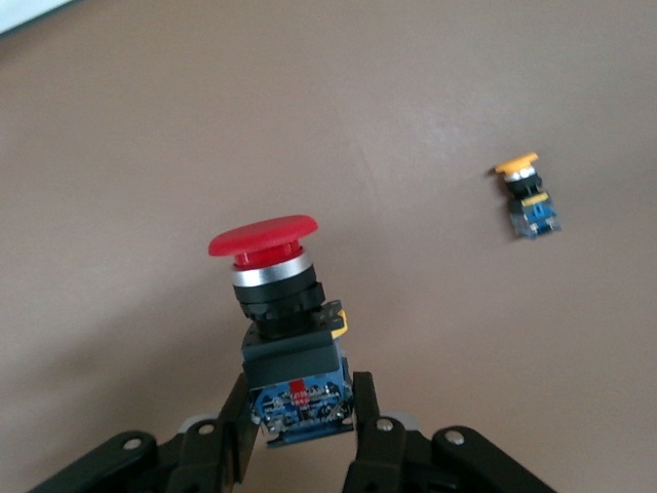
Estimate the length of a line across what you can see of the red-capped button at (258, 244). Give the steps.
Actual size ≈ 3.3 cm
Edge pixels: (212, 255), (309, 234)
Size in the image = √((309 − 212)² + (255 − 234)²) = 99 px
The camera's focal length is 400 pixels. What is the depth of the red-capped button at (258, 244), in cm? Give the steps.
Distance = focal length × actual size ÷ size in the image = 400 × 3.3 ÷ 99 = 13.3 cm
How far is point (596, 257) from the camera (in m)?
0.407
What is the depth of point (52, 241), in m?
0.434
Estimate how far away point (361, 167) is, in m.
0.408
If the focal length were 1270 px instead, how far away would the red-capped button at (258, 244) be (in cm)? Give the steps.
Distance = focal length × actual size ÷ size in the image = 1270 × 3.3 ÷ 99 = 42.3 cm
